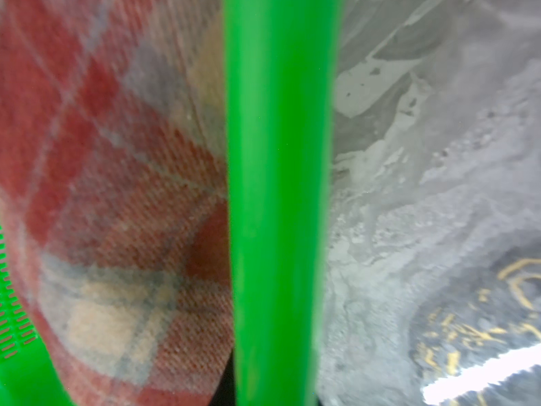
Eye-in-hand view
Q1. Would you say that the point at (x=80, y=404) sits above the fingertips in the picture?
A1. no

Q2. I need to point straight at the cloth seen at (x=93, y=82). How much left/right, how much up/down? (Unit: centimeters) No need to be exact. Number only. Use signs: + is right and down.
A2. [-4, -9]

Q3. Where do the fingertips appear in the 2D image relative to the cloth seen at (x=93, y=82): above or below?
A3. below

